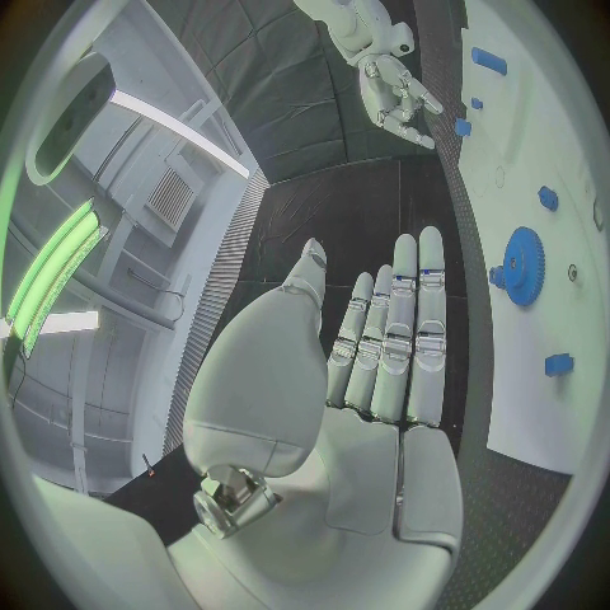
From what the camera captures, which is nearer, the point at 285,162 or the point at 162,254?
the point at 285,162

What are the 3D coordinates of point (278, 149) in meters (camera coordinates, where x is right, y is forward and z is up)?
(-0.209, 1.043, 0.919)

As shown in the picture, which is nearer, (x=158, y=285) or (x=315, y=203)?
(x=315, y=203)

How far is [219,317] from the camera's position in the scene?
46.03 inches

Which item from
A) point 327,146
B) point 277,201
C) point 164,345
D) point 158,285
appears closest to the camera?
point 327,146

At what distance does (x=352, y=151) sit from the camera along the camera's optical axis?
980 mm

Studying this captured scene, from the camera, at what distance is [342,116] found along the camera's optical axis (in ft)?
2.655

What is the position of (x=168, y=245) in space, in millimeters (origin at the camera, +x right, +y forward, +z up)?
(-1636, 1585, 577)

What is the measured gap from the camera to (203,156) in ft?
5.706

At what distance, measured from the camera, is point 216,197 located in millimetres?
1824

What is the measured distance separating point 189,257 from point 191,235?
0.311 m

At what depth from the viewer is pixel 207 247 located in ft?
5.064

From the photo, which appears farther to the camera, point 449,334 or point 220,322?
point 220,322

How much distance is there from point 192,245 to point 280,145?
138.6 cm

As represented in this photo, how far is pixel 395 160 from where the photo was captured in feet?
2.883

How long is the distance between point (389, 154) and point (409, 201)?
0.397 m

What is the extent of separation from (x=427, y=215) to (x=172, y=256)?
8.448ft

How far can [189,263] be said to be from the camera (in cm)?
161.8

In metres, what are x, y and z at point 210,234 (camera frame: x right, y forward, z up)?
(-1.035, 1.599, 0.620)

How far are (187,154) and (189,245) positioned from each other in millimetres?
986

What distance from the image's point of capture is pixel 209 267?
1422mm

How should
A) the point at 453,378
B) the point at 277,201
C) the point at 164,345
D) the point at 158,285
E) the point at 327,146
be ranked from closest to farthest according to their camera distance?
the point at 453,378, the point at 327,146, the point at 277,201, the point at 164,345, the point at 158,285

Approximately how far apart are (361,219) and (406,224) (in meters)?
0.233
